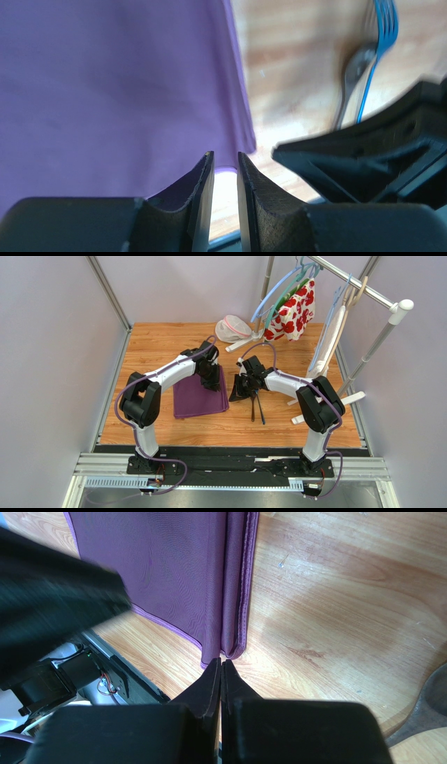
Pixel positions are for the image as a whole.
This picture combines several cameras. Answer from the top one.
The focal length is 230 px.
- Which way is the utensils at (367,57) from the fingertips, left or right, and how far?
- Right 13.5cm.
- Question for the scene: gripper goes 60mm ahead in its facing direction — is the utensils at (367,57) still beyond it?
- Yes.
